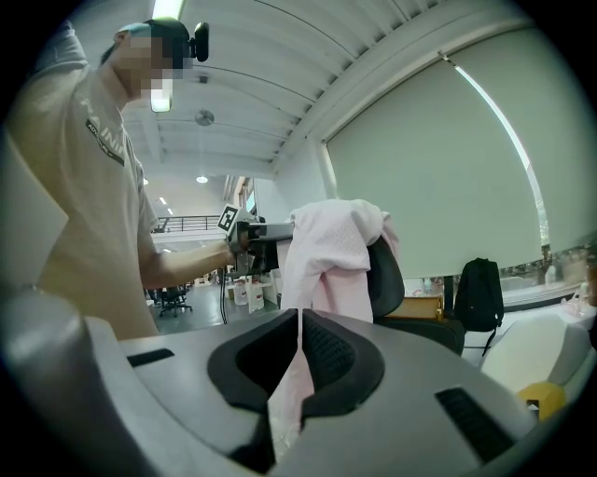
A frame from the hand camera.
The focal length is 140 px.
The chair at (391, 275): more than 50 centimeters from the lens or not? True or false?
False.
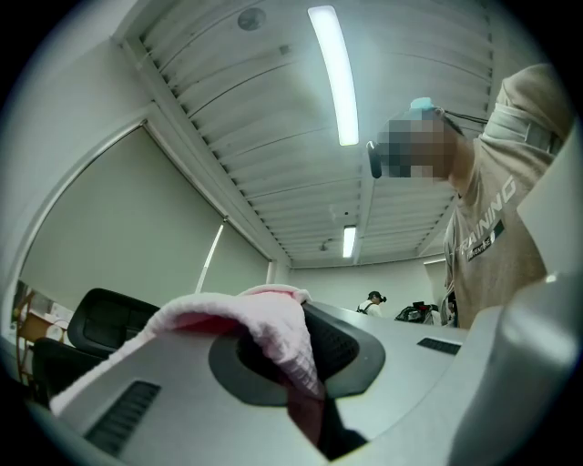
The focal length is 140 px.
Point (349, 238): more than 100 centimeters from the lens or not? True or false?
True.
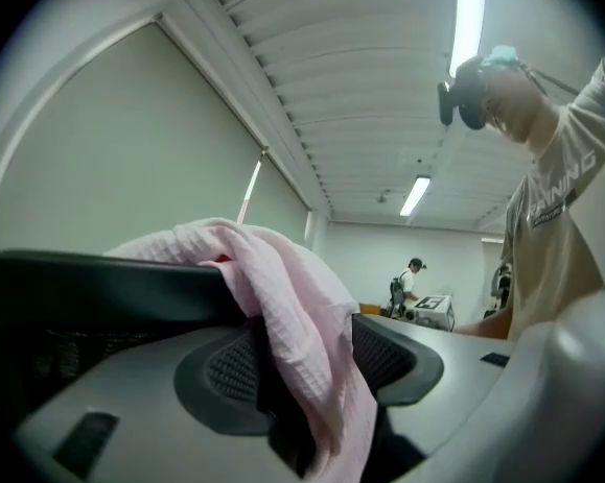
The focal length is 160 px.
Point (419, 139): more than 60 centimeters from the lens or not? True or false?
True.
